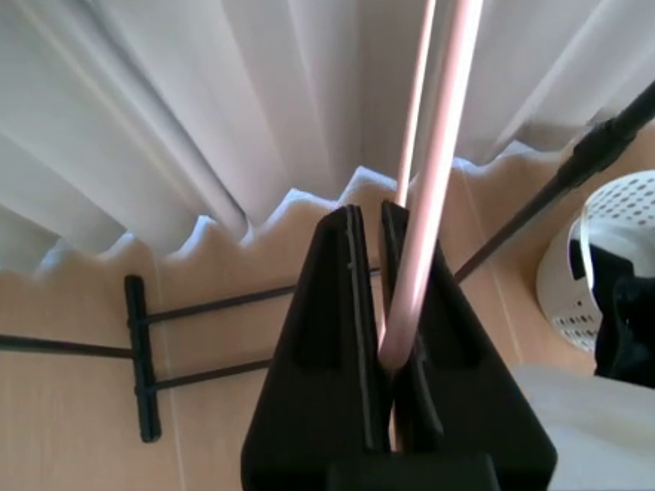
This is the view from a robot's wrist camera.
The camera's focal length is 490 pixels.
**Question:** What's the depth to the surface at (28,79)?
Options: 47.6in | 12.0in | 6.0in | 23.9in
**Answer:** 23.9in

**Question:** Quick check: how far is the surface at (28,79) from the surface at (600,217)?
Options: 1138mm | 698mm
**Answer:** 1138mm

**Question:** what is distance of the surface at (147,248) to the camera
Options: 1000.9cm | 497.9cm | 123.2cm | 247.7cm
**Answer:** 123.2cm

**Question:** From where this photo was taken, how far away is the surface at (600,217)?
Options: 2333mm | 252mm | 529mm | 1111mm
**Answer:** 1111mm

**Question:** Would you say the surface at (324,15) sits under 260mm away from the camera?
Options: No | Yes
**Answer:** No

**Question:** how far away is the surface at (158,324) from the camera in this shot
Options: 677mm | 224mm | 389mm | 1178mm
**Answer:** 1178mm

